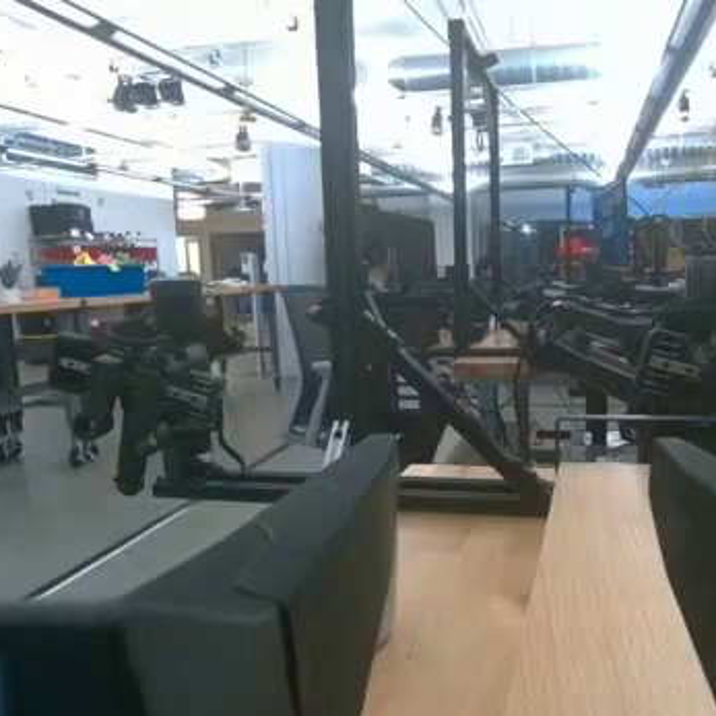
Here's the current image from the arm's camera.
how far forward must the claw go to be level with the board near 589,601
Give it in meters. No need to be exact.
0.13 m
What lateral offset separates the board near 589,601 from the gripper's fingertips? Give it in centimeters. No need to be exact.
right 4 cm
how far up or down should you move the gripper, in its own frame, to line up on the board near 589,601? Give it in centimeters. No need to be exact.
down 13 cm
